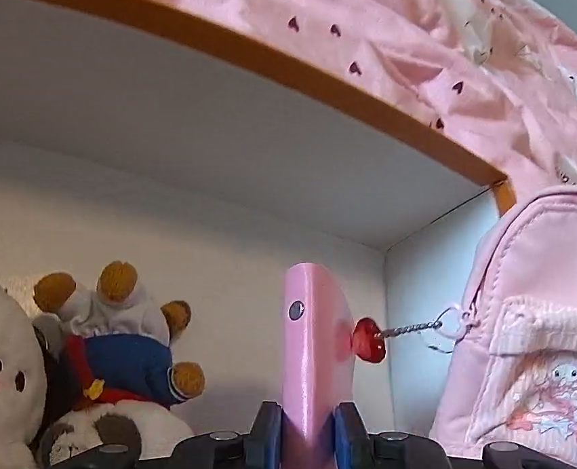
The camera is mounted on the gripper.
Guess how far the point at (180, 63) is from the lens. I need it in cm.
Approximately 20.5 cm.
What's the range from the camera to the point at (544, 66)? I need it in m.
Approximately 0.920 m.
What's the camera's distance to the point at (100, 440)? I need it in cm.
Approximately 15.6 cm.
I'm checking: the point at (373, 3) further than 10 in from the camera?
Yes.
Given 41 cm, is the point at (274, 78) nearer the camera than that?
Yes.
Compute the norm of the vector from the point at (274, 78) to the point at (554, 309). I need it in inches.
Approximately 5.8 in.
